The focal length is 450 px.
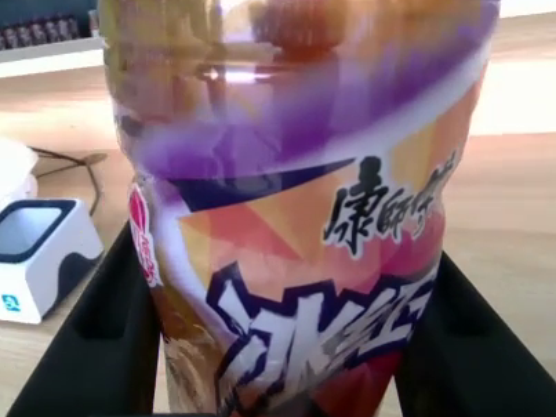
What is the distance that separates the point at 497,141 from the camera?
55.8 cm

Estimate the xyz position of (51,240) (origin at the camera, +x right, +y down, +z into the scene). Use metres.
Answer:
(-0.199, 0.028, 0.384)

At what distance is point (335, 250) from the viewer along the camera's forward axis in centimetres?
7.0

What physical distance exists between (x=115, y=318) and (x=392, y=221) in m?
0.052

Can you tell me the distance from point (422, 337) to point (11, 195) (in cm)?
55.1

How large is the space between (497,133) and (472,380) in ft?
1.862

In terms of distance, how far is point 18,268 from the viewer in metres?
0.352

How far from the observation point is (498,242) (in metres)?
0.405

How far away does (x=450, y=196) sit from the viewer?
0.473m

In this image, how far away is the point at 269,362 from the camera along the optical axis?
0.259 feet

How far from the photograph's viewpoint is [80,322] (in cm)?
7.9

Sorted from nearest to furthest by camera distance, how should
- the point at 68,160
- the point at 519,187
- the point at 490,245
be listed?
the point at 490,245 < the point at 519,187 < the point at 68,160

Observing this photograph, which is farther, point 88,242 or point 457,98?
point 88,242

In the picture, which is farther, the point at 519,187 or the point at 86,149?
the point at 86,149

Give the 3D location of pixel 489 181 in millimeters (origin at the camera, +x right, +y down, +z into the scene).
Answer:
(214, -27, 489)

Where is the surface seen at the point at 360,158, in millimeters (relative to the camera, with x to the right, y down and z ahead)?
(11, -7, 64)

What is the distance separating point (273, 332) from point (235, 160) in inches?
1.20

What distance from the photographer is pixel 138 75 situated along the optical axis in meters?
0.064

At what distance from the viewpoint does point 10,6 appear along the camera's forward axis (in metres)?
1.963

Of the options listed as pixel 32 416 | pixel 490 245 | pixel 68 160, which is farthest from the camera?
pixel 68 160

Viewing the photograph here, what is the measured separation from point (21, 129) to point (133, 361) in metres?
0.840

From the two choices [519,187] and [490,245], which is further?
[519,187]

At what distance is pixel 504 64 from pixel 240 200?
561 mm
